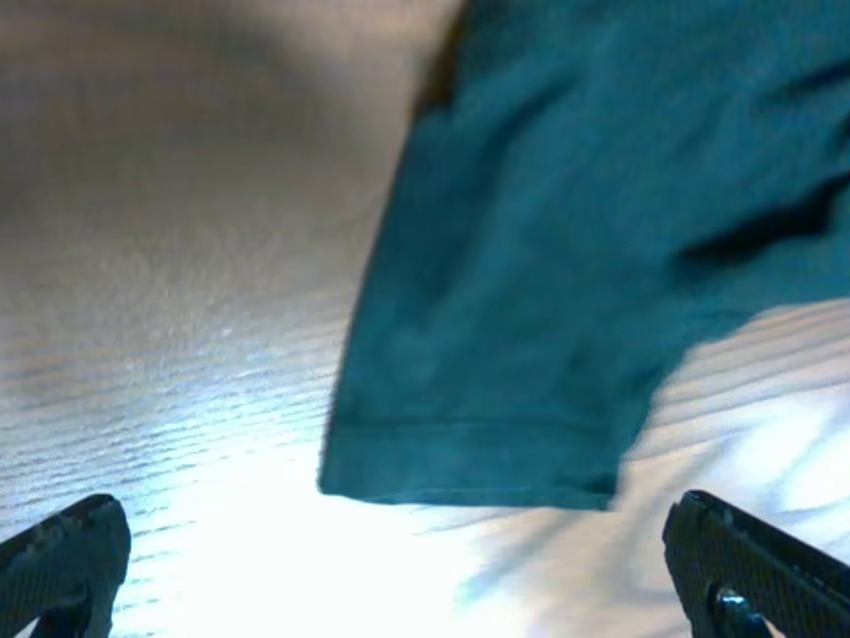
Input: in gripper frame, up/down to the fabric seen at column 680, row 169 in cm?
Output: 2.1 cm up
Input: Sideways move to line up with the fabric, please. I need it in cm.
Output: 12.2 cm right
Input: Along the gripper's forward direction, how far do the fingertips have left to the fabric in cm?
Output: 18.1 cm
